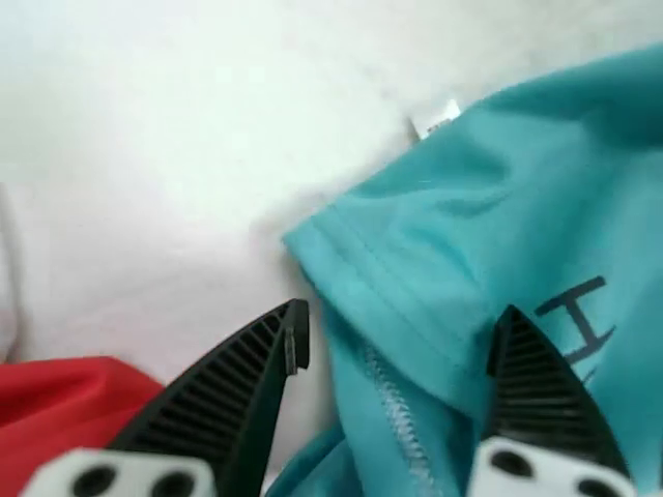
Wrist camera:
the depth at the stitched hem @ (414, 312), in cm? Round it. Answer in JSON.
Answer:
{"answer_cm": 13}
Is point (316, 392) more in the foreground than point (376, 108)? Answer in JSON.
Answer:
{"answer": false}
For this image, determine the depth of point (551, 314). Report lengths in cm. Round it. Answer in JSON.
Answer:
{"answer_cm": 13}
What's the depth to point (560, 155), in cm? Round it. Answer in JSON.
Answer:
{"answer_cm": 13}
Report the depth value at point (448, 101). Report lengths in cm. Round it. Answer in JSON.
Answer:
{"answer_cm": 15}
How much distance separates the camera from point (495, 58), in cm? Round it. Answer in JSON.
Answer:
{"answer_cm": 14}
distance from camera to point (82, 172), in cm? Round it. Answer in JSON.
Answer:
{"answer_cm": 17}
